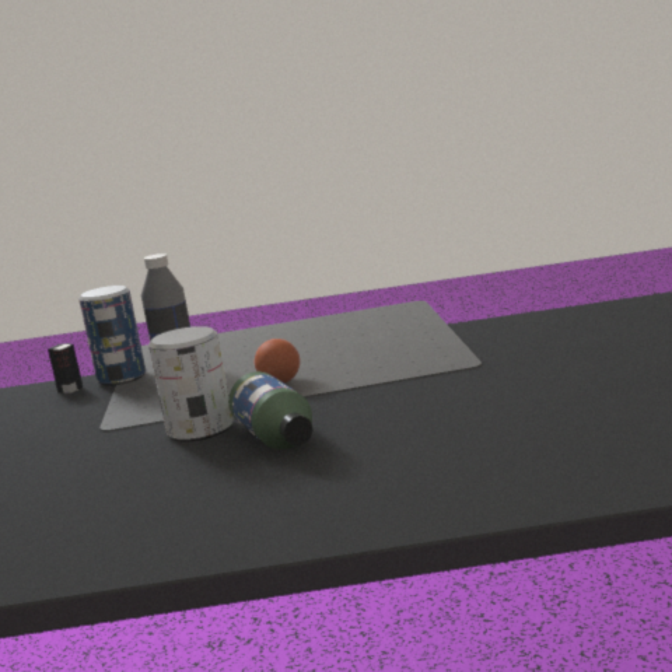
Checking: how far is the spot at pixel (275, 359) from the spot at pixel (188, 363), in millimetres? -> 161
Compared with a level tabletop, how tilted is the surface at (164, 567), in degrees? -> 0
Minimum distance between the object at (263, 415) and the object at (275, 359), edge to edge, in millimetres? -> 94
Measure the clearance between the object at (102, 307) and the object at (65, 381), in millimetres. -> 19
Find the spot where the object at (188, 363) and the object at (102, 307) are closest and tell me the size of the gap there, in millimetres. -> 210
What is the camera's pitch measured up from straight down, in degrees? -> 75
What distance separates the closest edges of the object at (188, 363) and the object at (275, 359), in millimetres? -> 84
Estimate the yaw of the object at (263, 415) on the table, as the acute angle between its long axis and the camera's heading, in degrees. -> 22
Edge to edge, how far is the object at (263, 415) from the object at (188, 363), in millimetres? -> 9
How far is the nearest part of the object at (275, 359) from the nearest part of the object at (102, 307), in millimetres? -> 192
